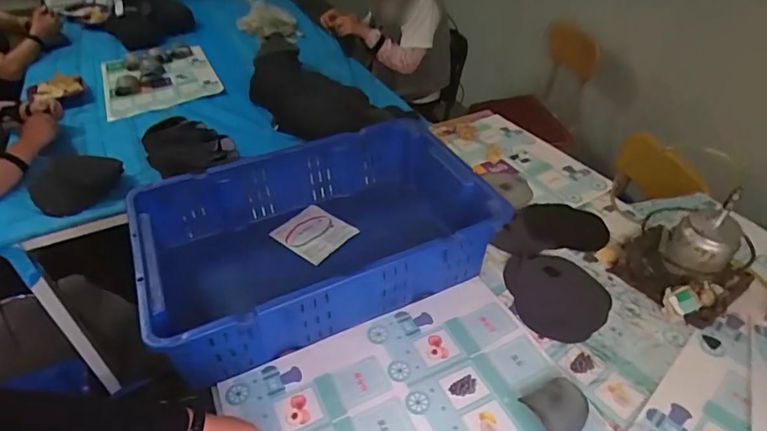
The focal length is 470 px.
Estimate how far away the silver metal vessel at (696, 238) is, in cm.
88.3
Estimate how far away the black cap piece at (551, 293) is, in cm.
96.8
